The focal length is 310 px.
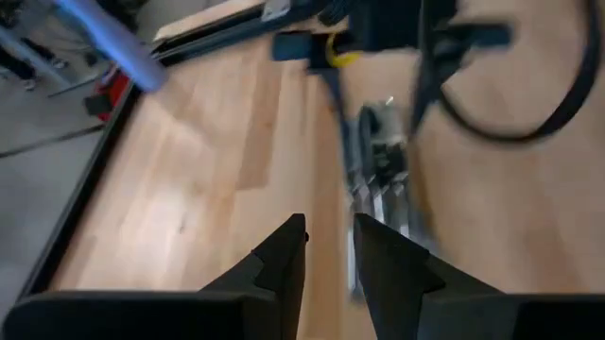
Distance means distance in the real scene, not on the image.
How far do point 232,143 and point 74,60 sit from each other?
382.7 cm

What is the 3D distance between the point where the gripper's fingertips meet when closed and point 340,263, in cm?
19.1

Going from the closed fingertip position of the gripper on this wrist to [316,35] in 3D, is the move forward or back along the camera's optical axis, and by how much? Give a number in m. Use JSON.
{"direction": "forward", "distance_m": 0.133}

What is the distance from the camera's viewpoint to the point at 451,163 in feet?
0.98

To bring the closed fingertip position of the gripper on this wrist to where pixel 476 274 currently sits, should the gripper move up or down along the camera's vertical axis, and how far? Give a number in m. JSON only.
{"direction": "down", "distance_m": 0.062}

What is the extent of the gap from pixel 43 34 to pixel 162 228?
376.1cm

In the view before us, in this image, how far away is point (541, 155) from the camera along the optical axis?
0.27 metres

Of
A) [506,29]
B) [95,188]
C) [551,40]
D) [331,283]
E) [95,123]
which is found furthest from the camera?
[95,123]

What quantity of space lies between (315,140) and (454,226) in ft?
0.60

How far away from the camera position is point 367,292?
0.09m

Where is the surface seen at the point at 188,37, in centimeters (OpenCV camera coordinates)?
(-23.9, -27.9, 62.7)

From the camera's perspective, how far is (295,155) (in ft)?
1.24

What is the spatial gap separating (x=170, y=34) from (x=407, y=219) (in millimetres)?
663

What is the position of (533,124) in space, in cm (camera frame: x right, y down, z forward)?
(22.0, -4.7, 29.1)

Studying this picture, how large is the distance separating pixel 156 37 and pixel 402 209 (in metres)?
0.70

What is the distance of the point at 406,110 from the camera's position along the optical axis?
35.3 cm

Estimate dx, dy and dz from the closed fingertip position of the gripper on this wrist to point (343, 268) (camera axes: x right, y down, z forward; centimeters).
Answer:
(2.6, 7.0, 17.4)

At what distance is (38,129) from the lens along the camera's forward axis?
9.022ft

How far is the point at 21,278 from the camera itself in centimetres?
173.0

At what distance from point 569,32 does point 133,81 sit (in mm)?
689

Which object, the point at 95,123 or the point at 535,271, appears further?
the point at 95,123

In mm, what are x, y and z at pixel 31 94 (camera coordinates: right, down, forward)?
(-2935, -838, 3261)

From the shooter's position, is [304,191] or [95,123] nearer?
[304,191]

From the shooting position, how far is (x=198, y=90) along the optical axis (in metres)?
0.54

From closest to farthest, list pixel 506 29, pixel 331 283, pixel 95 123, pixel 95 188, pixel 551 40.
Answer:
pixel 506 29, pixel 331 283, pixel 551 40, pixel 95 188, pixel 95 123

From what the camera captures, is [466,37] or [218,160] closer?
[466,37]

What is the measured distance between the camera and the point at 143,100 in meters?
0.60
